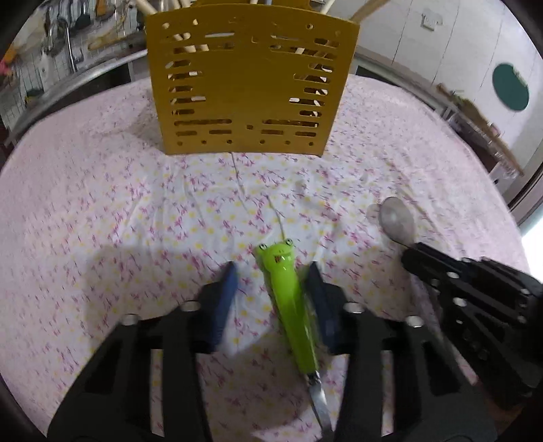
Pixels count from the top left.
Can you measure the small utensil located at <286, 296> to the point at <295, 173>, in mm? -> They're about 105 millimetres apart.
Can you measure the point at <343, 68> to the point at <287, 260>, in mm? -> They're about 146 millimetres apart.
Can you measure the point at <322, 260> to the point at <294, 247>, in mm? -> They're about 21 millimetres apart.
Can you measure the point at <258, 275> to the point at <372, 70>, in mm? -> They're about 1137 millimetres apart.
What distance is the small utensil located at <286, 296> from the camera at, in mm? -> About 111 millimetres from the camera.
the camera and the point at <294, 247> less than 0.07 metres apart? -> Nope
